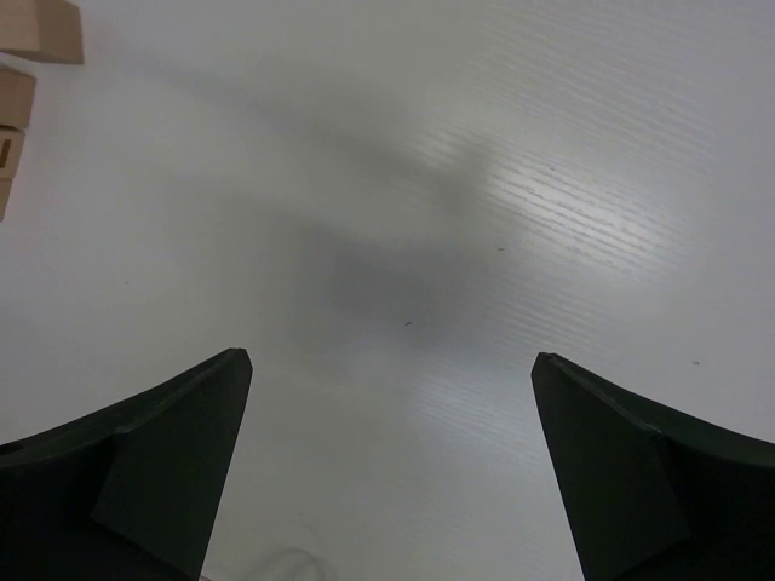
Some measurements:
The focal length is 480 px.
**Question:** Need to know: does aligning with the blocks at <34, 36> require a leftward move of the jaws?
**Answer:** Yes.

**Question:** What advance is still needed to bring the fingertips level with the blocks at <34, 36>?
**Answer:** Approximately 17.6 cm.

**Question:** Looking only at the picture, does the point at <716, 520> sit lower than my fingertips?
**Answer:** Yes.

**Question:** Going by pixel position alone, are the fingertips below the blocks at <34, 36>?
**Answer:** Yes.

